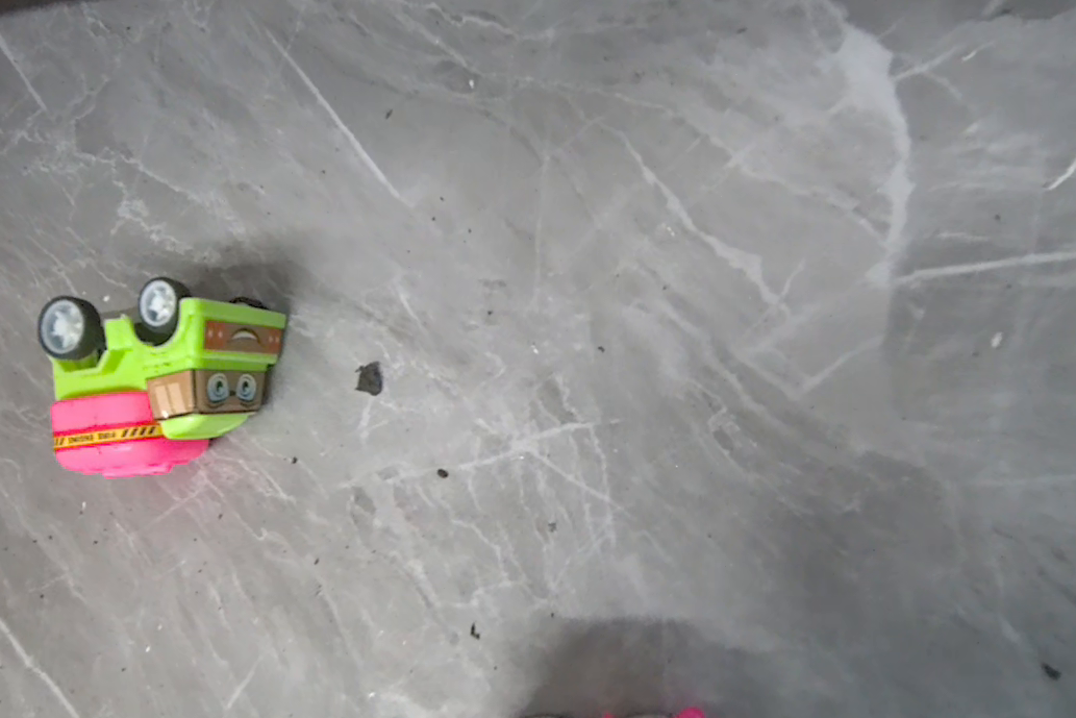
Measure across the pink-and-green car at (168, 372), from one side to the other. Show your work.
True size ~ 4.1 cm
Edge pixels: (155, 278), (182, 464)
Size in pixels = sqrt((182 - 155)**2 + (464 - 278)**2) = 188 px
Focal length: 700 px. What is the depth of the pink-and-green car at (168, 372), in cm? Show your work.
Distance from the camera = focal length * true size / size in pixels = 700 * 4.1 / 188 = 15.3 cm
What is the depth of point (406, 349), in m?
0.165
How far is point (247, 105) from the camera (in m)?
0.187
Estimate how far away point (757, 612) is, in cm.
13.7
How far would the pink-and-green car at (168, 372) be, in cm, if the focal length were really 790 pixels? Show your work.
Distance from the camera = focal length * true size / size in pixels = 790 * 4.1 / 188 = 17.2 cm
